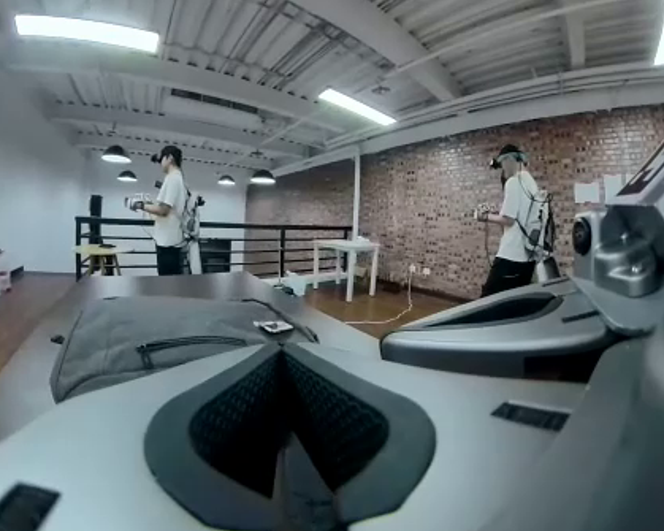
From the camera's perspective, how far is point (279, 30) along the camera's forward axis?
5.643ft

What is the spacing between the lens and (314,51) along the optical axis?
6.990ft

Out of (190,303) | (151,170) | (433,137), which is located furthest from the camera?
(151,170)

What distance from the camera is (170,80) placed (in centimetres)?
192.9

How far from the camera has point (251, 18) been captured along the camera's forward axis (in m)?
1.47

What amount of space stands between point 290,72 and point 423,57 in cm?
176.6

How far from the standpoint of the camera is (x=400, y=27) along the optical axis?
174.0 centimetres

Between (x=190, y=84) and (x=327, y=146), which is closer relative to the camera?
(x=190, y=84)

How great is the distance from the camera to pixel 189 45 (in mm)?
1670

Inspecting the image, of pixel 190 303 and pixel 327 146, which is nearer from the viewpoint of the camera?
pixel 190 303

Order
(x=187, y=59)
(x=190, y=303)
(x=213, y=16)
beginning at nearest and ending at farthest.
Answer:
(x=190, y=303) → (x=213, y=16) → (x=187, y=59)

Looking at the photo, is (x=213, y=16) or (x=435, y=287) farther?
(x=435, y=287)

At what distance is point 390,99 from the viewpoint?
3.38 m

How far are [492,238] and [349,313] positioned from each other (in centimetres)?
223.4

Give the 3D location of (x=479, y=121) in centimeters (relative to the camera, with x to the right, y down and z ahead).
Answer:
(230.7, -200.3, 298.8)

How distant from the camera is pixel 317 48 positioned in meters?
2.08

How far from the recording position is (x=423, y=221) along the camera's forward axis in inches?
153.35

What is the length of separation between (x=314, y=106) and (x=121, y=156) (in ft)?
11.64

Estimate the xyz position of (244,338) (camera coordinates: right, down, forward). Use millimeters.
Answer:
(-147, 132, 397)

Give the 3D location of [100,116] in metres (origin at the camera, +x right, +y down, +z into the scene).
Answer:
(-4.184, -2.620, 2.490)

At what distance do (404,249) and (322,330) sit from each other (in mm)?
3773

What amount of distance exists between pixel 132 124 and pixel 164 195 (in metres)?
3.34

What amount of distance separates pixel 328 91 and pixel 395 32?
0.93 metres
